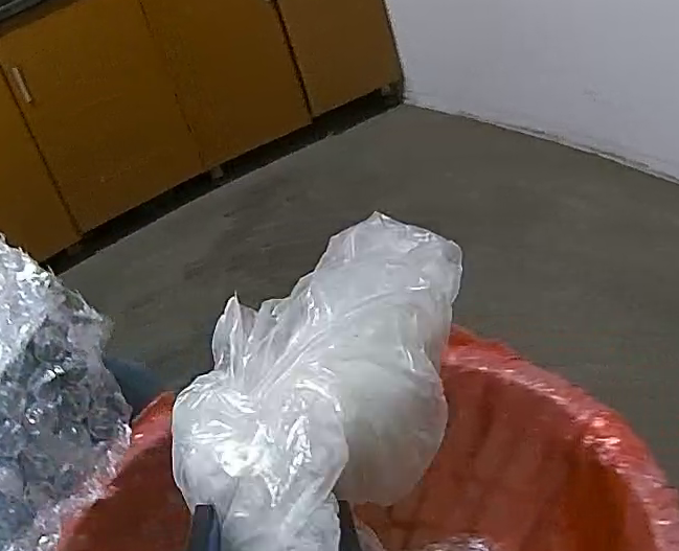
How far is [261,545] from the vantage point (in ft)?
0.349

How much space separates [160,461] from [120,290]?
131.4cm

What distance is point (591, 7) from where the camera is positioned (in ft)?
4.327

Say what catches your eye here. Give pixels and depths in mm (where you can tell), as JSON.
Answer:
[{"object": "open orange bin", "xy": [588, 477], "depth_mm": 253}, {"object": "clear plastic bag", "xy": [327, 395]}]

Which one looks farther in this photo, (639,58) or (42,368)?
(639,58)

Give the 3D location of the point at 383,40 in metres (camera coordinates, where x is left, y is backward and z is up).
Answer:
(-0.153, -2.005, 0.767)

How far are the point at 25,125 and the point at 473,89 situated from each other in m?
1.253

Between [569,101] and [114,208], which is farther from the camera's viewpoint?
[114,208]

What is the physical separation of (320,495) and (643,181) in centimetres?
149.3

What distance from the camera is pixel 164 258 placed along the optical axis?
162.7 centimetres

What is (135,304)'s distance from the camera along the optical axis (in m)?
1.471

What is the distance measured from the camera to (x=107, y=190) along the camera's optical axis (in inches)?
67.66

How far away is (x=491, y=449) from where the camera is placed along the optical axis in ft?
1.033

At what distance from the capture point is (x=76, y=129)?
161.4cm

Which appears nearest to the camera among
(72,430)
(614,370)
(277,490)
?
(277,490)

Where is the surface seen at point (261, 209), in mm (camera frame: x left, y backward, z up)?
(207, -1715, 178)

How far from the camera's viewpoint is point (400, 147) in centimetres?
184.2

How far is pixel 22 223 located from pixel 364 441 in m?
1.734
